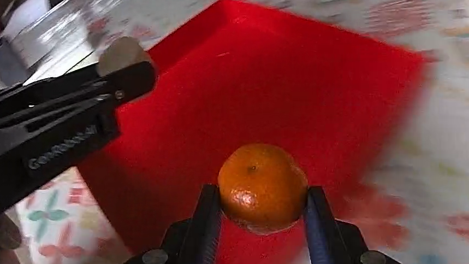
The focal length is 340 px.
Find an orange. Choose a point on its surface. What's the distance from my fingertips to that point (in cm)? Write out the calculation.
Where the fingertips would meet: pixel (261, 200), depth ≈ 12.9 cm
Orange: pixel (262, 185), depth ≈ 10.8 cm
Forward = object depth - fingertip depth = 10.8 - 12.9 = -2.1 cm
Right of the fingertips ≈ 0.0 cm
Down from the fingertips ≈ -1.1 cm
Distance = √(forward² + right² + down²) = √((-2.1)² + 0.0² + (-1.1)²) = 2.4 cm
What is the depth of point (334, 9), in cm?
35.7
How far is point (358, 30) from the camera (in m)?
0.322
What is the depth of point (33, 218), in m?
0.249
